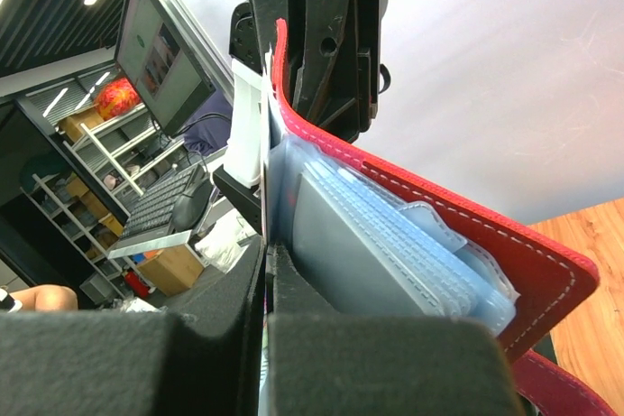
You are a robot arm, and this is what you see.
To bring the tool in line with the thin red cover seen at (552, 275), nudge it right.
